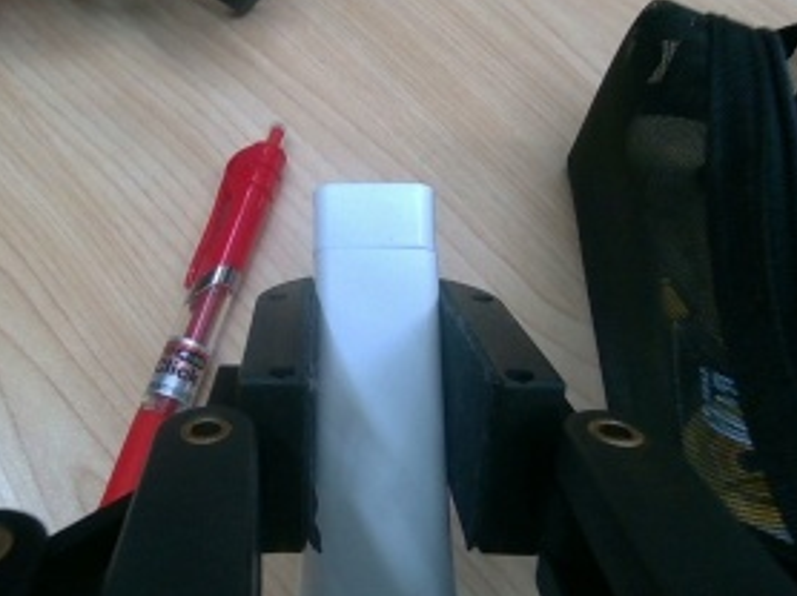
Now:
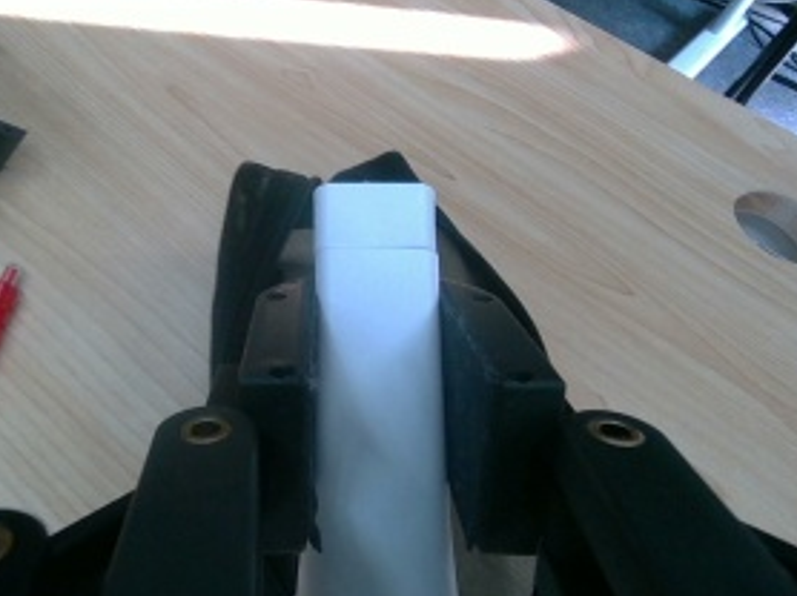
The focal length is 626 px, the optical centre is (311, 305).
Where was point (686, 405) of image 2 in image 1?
out of view
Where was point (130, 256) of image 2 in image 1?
[413, 131]
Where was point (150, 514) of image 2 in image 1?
on the gripper
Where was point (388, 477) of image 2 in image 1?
moved
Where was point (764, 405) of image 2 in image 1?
out of view
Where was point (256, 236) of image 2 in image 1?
[724, 95]
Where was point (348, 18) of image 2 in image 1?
out of view
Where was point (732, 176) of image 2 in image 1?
out of view
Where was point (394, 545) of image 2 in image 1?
moved
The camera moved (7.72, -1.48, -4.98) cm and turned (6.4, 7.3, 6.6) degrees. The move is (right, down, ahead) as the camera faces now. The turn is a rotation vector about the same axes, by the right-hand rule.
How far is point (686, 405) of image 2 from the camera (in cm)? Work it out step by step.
In image 1: out of view, so can't triangulate
Depth ~ 25.4 cm
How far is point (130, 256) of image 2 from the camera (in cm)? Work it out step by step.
In image 1: (413, 131)
Lens distortion: small
Without the rotation = (413, 131) rotated by (-6.4, -7.3, -6.6) degrees = (315, 200)
Parallax in x = 315 - 130 = 185 px
Pixels from centre = 315 - 311 = 4 px
Depth = (focal length * move right - pixels from centre * move ahead) / parallax = (626 * 7.72 - 4 * (-4.98)) / 185 = (4832.72 - (-19.92)) / 185 = 4852.64 / 185 = 26.2 cm
